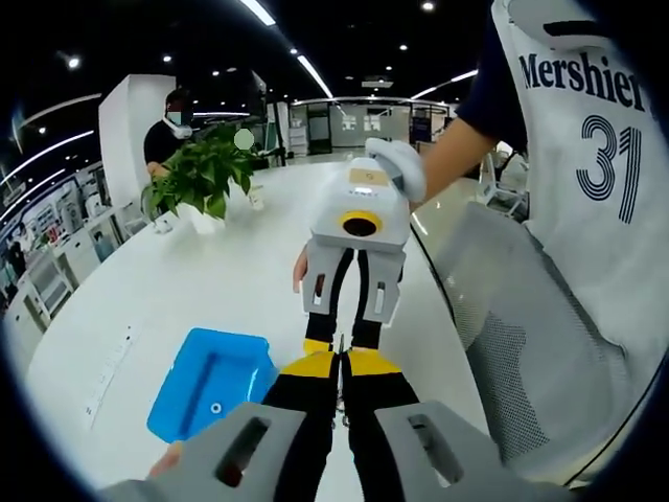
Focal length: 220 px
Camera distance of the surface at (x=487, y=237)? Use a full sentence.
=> Seen from the camera, the surface at (x=487, y=237) lies at a depth of 310 mm.
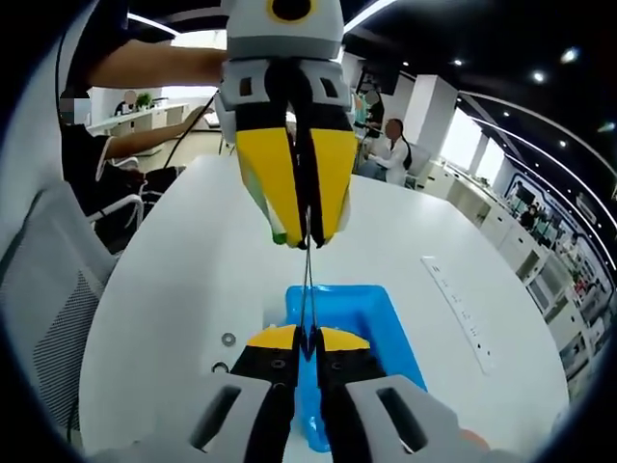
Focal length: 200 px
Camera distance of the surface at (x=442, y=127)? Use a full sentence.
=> Seen from the camera, the surface at (x=442, y=127) lies at a depth of 3042 mm.
